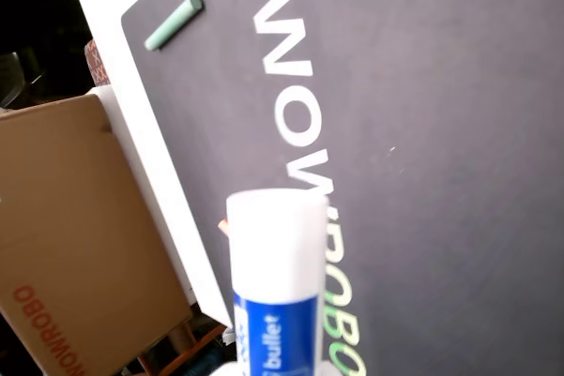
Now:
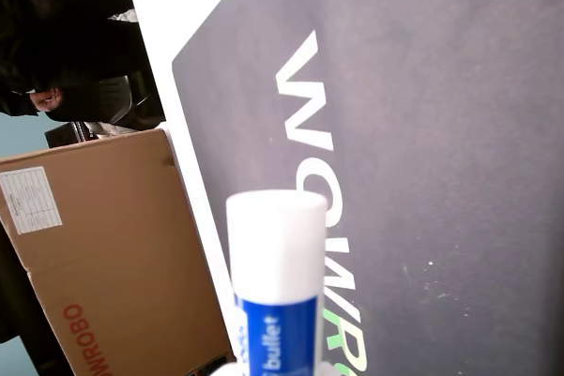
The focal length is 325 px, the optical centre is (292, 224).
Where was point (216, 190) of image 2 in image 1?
[179, 142]
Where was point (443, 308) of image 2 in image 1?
[405, 180]
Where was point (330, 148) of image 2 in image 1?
[310, 74]
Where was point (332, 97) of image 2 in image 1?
[311, 30]
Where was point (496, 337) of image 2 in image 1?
[442, 187]
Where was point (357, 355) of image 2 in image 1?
[336, 250]
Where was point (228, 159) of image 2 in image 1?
[196, 107]
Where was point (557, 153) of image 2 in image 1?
[473, 48]
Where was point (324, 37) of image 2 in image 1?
out of view
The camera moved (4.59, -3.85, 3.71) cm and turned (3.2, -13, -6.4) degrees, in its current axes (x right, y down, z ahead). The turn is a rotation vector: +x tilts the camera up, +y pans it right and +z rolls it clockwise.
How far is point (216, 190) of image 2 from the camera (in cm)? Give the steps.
Same point in image 1: (179, 142)
Lens distortion: small
Without the rotation = (179, 142) rotated by (-3.2, 13, 6.4) degrees = (266, 157)
Disparity in x = 266 - 216 = 50 px
Pixels from centre = 266 - 292 = -26 px
Depth = (focal length * move right - pixels from centre * move ahead) / disparity = (325 * 4.59 - (-26) * 3.71) / 50 = (1491.75 - (-96.46)) / 50 = 1588.21 / 50 = 31.8 cm
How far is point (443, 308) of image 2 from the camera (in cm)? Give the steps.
Same point in image 1: (405, 180)
Lens distortion: small
Without the rotation = (405, 180) rotated by (-3.2, 13, 6.4) degrees = (499, 213)
Disparity in y = 213 - 308 = -95 px
Pixels from centre = 213 - 224 = -11 px
Depth = (focal length * move down - pixels from centre * move ahead) / disparity = (325 * (-3.85) - (-11) * 3.71) / (-95) = (-1251.25 - (-40.81)) / (-95) = -1210.44 / (-95) = 12.7 cm
